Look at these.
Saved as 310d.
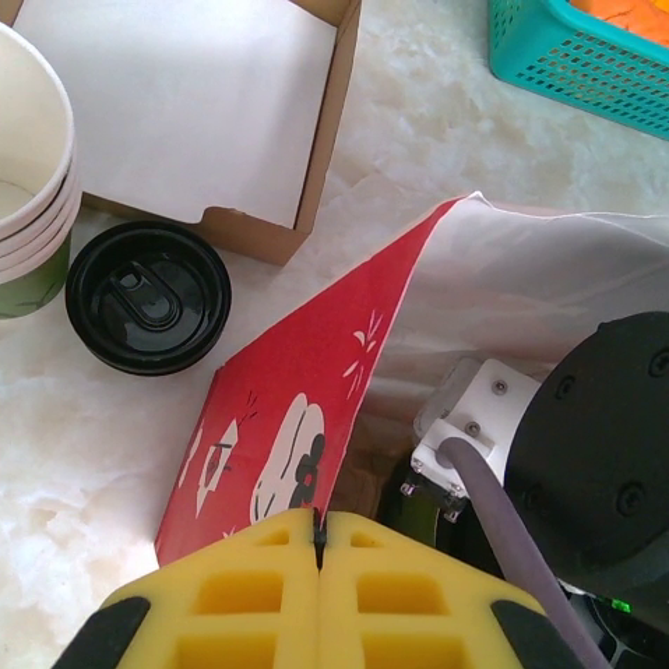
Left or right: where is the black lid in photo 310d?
left
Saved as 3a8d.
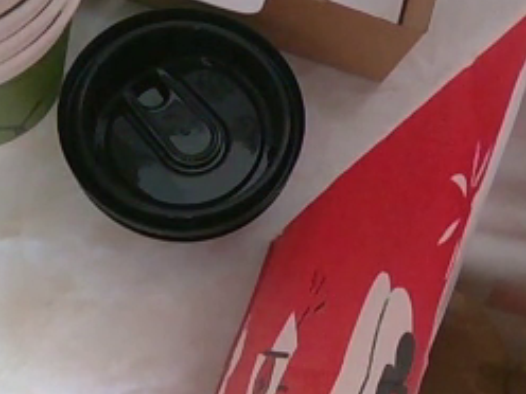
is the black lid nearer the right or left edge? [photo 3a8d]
left
